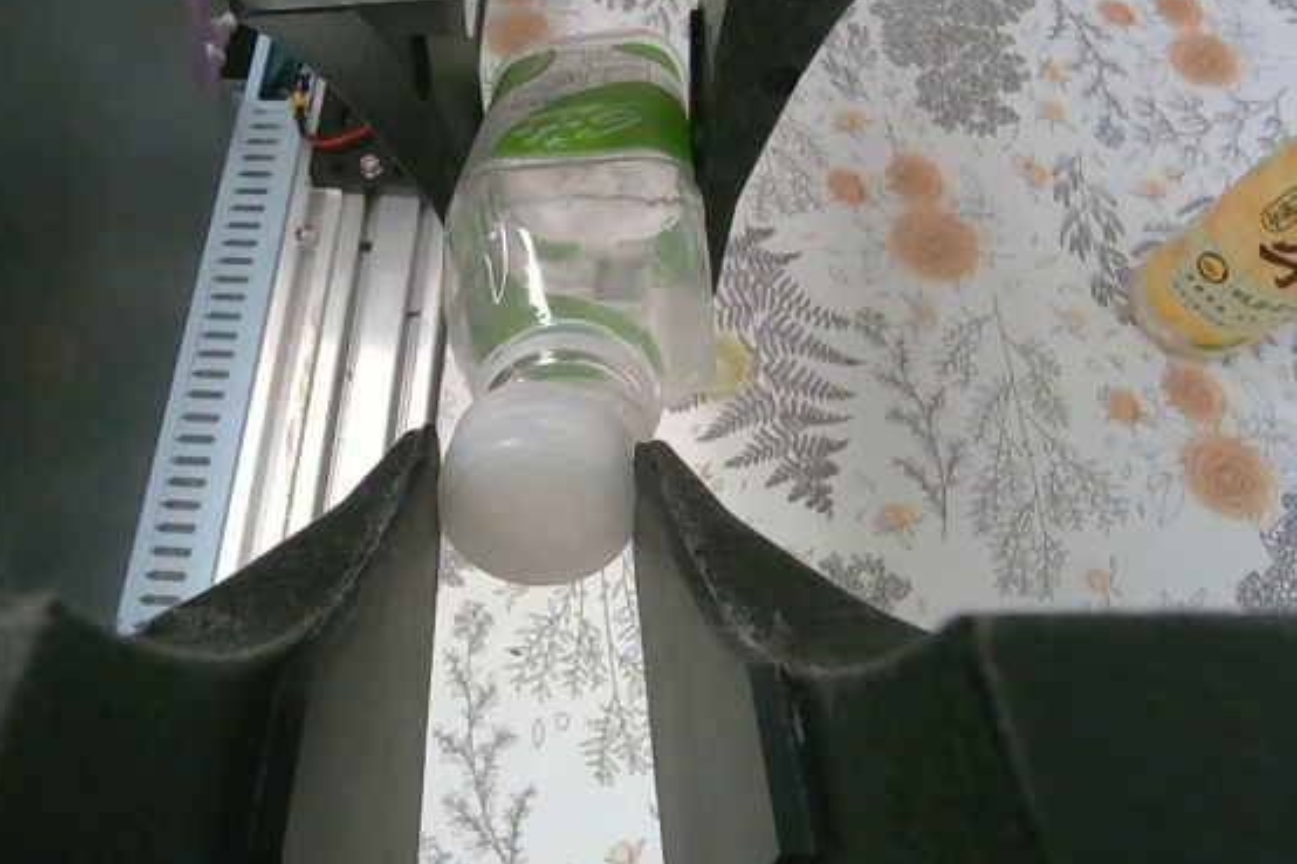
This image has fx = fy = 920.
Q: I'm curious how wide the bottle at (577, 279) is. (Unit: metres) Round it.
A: 0.05 metres
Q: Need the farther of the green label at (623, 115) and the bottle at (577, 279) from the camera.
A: The green label
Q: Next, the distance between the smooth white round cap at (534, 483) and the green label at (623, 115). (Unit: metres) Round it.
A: 0.10 metres
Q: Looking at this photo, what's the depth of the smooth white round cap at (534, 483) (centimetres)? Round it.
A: 14 centimetres
